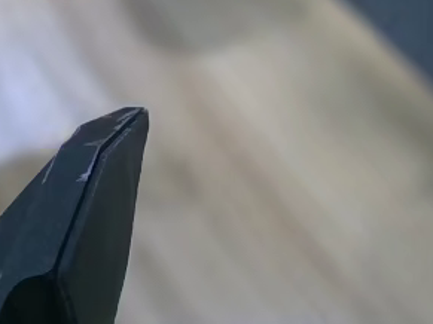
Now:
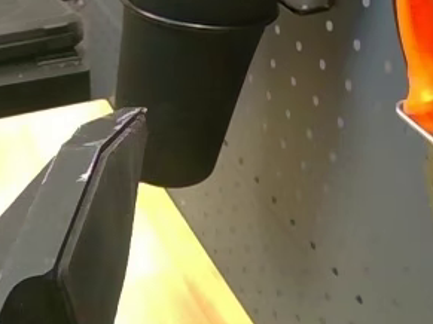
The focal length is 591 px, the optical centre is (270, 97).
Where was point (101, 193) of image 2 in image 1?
on the gripper
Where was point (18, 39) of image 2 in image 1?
out of view
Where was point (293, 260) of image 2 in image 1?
out of view
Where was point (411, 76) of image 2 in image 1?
out of view
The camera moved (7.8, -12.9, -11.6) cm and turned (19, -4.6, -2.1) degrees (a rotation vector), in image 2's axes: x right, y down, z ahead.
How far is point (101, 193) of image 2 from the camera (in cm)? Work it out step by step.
Match in image 1: it moves with the camera, so can't triangulate
Depth ~ 9.7 cm
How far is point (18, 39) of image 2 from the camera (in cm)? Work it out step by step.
Match in image 1: out of view, so can't triangulate
Depth ~ 98.0 cm
